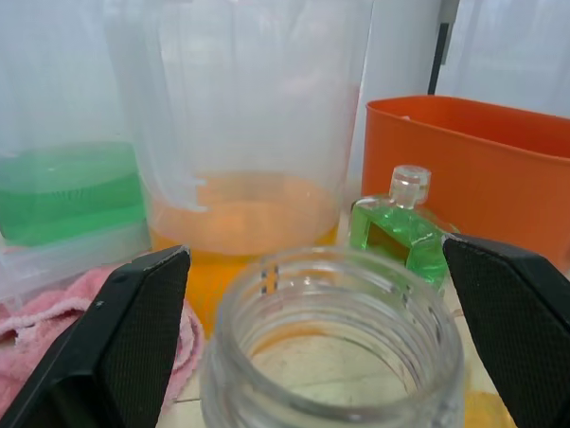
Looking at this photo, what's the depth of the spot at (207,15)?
about 20.2 cm

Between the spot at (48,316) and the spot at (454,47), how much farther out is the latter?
about 49.2 cm

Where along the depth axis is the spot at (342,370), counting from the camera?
about 24.5 cm

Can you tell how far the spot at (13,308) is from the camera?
about 28.9 cm

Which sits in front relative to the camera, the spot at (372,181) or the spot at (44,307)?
the spot at (44,307)

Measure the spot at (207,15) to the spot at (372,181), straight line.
about 27.7 cm

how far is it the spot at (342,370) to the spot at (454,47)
about 73.0 cm

